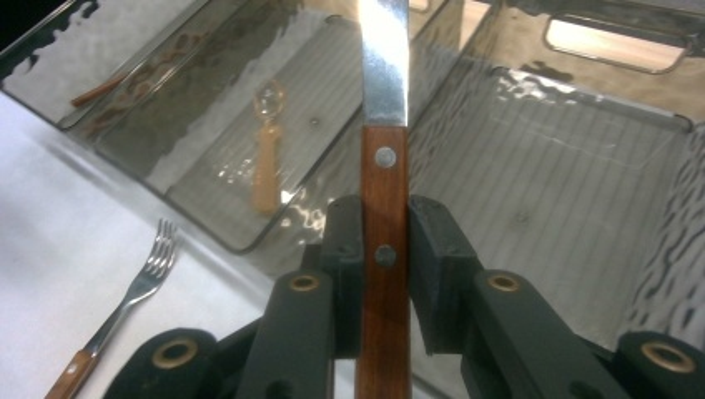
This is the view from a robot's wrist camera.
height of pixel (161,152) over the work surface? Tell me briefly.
It's 3.3 centimeters up.
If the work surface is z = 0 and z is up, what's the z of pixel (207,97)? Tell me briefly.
Its height is 3.5 centimeters.
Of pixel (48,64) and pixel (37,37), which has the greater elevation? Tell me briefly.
It's pixel (37,37).
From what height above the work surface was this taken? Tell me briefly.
It's 24.4 centimeters up.
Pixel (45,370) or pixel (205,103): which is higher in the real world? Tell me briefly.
Pixel (205,103) is higher.
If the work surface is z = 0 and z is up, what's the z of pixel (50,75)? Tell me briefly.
It's 3.8 centimeters up.
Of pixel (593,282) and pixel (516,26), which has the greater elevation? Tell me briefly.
It's pixel (516,26).
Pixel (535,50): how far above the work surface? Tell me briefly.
It's 2.0 centimeters up.
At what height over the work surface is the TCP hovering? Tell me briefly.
I'd estimate 14.1 centimeters.
